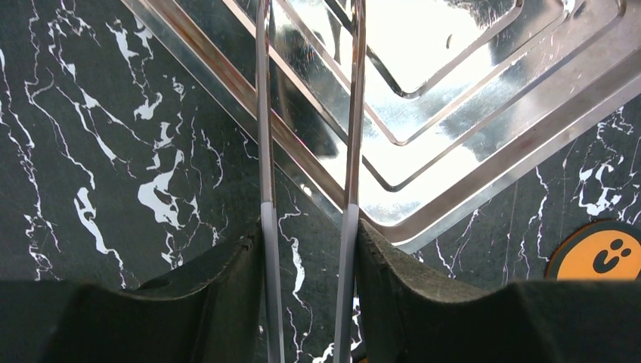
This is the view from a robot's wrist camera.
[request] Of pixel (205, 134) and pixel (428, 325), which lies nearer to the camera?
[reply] It's pixel (428, 325).
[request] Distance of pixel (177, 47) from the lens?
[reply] Its depth is about 18.3 cm.
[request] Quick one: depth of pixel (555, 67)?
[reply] Roughly 20.1 cm.
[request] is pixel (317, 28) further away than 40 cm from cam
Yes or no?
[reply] no
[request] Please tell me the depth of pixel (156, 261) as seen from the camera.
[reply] Roughly 24.4 cm.
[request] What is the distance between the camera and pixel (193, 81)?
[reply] It's about 19.9 cm away.
